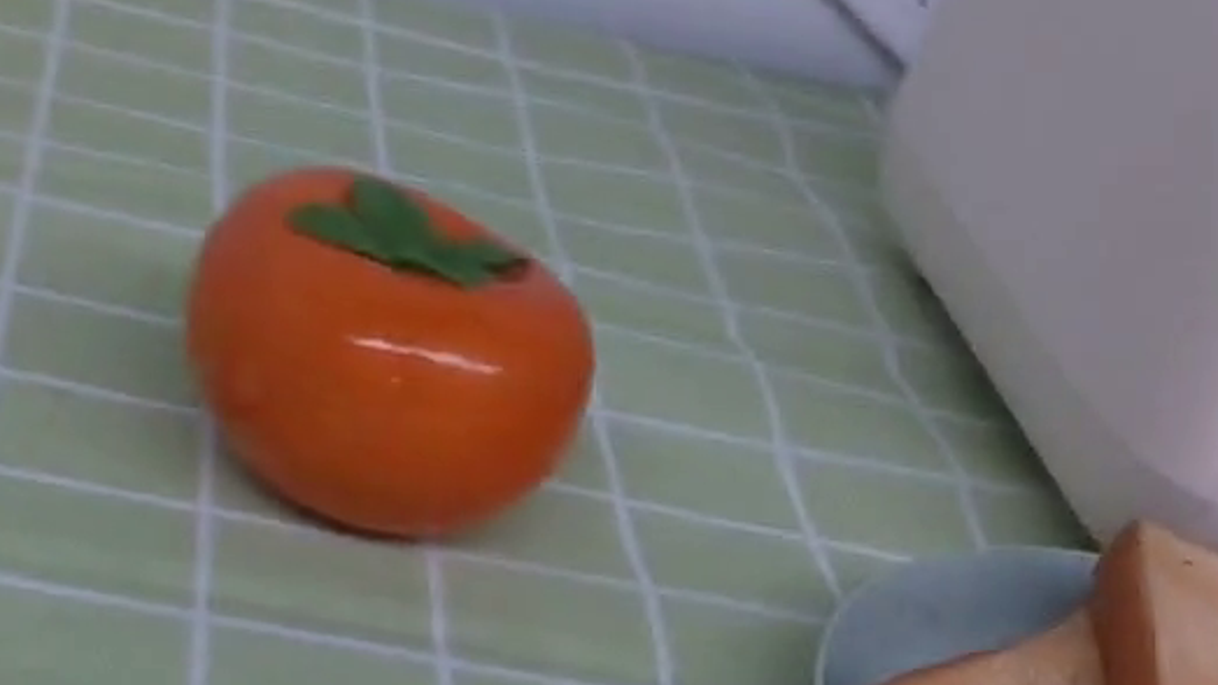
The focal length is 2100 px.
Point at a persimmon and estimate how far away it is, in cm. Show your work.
Pixel: (385, 334)
Endpoints: (195, 268), (564, 452)
Size in pixels = sqrt((564 - 195)^2 + (452 - 268)^2) = 412 px
Actual size: about 8.1 cm
Depth = focal length * actual size / size in pixels = 2100 * 8.1 / 412 = 41.3 cm
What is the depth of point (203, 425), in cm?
45.0
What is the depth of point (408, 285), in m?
0.40
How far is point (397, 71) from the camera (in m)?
0.67
